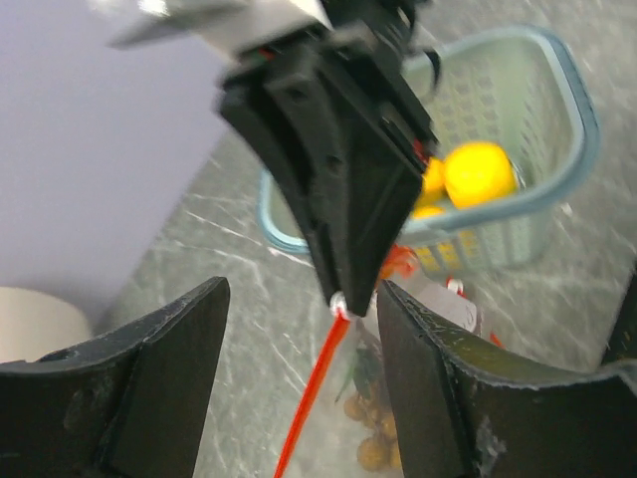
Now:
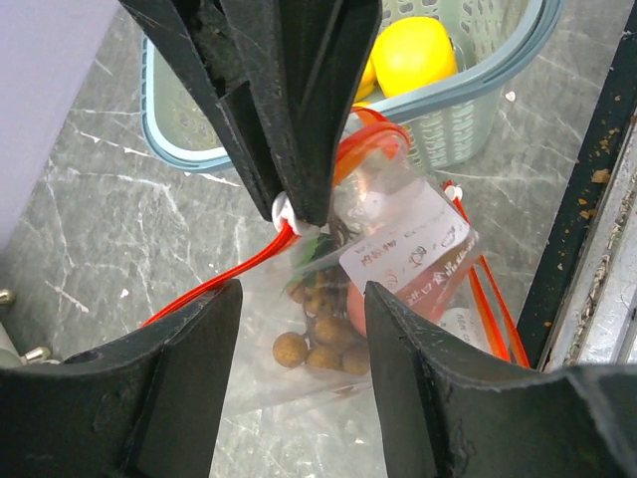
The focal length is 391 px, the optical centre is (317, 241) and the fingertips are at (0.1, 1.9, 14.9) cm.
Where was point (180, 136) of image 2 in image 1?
[282, 225]
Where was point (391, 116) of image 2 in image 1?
[458, 223]
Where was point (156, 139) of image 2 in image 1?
[266, 225]
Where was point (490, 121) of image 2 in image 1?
[546, 231]
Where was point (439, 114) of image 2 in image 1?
[498, 223]
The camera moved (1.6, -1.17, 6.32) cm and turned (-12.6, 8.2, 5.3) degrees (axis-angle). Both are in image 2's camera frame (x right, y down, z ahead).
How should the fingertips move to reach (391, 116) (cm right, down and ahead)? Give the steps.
Same point in image 1: (458, 223)
Lens distortion: small, but the point shifts too little to triangulate reliably
Estimated depth ≈ 23.9 cm
Right of the camera = (x - centre x) · depth / focal length = (391 - 317) · 23.9 / 391 = 4.5 cm
Down from the camera = (y - centre y) · depth / focal length = (116 - 241) · 23.9 / 391 = -7.6 cm
From the fingertips = (right, down, depth) - fingertips = (4.5, -7.6, 23.9) - (0.1, 1.9, 14.9) = (4.4, -9.5, 9.0) cm
Between the fingers? no
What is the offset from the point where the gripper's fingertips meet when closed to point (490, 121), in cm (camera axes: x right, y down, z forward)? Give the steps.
Same point in image 1: (546, 231)
Lens distortion: small, but the point shifts too little to triangulate reliably
Estimated depth ≈ 32.0 cm
Right of the camera ≈ 14.3 cm
Down from the camera ≈ -9.9 cm
From the fingertips = (right, down, depth) - fingertips = (14.3, -9.9, 32.0) - (0.1, 1.9, 14.9) = (14.2, -11.8, 17.1) cm
Between the fingers? no
